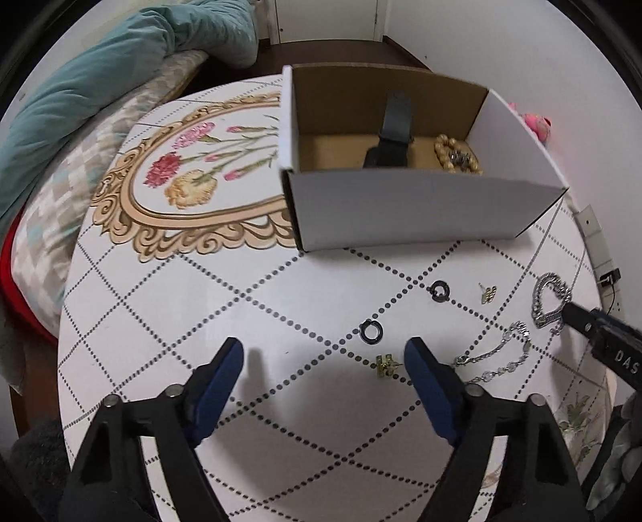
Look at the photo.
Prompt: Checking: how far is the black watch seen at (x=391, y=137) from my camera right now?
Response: Its depth is about 5.1 inches.

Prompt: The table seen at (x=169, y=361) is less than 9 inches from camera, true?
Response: Yes.

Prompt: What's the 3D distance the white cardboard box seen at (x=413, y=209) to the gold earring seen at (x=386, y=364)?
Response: It's about 3.3 inches.

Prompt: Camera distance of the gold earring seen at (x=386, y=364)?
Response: Approximately 5.0 inches.

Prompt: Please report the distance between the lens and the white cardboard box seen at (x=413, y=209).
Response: Around 4.6 inches.

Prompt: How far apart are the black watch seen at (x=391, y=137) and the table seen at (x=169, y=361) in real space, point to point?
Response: Roughly 7.8 inches.

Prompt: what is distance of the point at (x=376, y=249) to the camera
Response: About 6.0 inches.

